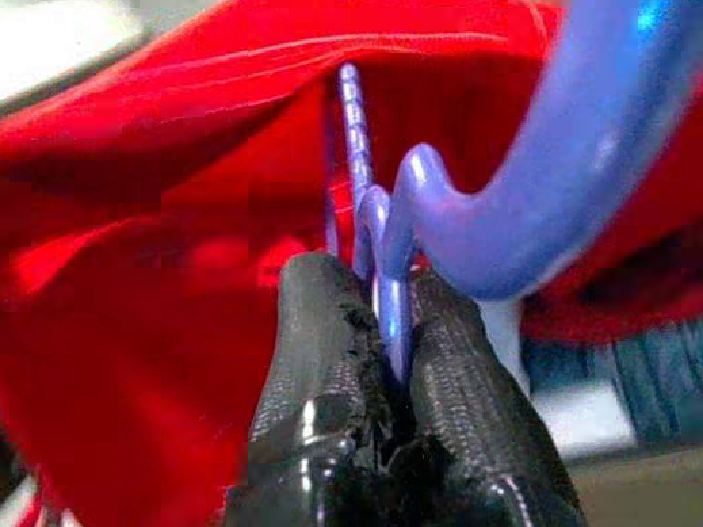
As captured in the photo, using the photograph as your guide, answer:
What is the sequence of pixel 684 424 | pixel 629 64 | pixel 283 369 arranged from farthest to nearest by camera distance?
pixel 684 424
pixel 283 369
pixel 629 64

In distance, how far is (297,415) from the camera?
5.8cm

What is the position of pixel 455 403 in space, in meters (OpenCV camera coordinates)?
(0.012, 0.016, 0.062)

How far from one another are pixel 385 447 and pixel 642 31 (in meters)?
0.046

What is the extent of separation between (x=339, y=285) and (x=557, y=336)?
0.883ft

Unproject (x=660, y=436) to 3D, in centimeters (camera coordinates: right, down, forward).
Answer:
(14.2, 8.0, 25.9)

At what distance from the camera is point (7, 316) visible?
206mm

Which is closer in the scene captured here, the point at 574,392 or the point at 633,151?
the point at 633,151

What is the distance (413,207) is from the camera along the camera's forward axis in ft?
0.202

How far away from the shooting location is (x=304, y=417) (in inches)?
2.26

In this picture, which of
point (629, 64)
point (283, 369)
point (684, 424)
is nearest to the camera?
point (629, 64)

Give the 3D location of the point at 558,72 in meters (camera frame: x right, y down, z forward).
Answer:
(0.018, -0.016, 0.046)

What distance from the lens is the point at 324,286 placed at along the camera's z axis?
74 mm

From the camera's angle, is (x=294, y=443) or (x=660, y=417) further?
(x=660, y=417)

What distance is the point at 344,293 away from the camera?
73mm

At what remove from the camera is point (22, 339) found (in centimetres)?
21.3

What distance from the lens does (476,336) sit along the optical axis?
0.232 ft

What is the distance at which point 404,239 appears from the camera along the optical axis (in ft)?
0.227

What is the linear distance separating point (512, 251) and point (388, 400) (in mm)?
23

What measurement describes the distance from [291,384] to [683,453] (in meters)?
0.258
